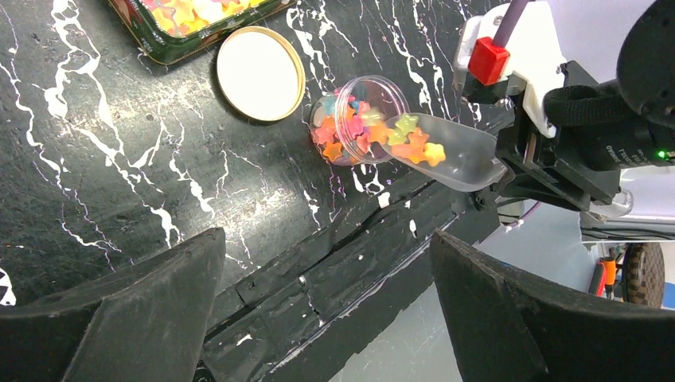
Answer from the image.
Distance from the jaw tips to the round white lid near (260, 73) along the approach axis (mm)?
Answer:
208 millimeters
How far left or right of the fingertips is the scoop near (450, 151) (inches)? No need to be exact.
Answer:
Right: 4 inches
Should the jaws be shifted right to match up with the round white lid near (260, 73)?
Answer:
No
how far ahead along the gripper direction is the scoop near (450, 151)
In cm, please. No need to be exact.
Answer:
15 centimeters
